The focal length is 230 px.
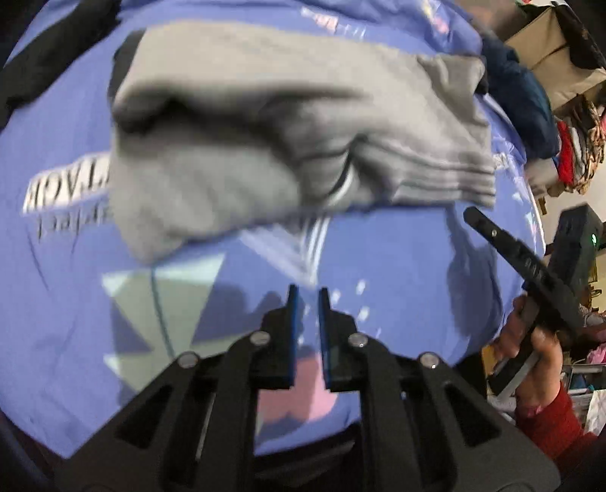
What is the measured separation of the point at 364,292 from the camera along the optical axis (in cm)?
17.7

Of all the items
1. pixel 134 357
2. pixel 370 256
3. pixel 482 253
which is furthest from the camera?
pixel 482 253

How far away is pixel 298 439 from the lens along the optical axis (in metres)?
0.13

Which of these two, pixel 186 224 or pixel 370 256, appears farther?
pixel 370 256

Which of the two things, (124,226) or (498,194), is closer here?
(124,226)

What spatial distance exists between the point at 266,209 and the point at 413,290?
5.79 inches

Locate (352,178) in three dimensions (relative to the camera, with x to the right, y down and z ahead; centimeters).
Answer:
(3.4, -4.7, 16.6)

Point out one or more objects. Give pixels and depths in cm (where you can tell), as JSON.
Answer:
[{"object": "blue printed sheet", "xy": [398, 273], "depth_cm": 19.3}, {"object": "grey garment", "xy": [265, 133]}]

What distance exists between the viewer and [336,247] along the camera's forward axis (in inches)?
7.03

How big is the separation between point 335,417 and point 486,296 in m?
0.25

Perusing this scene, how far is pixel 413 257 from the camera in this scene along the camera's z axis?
20.4cm

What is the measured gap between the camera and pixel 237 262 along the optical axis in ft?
0.49

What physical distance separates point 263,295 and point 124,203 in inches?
4.50

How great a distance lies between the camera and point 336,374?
0.06 metres

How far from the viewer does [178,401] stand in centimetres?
4.4

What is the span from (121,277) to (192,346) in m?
0.07

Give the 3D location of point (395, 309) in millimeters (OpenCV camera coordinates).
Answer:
(76, 58, 184)

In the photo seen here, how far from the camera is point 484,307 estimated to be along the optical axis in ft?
0.77
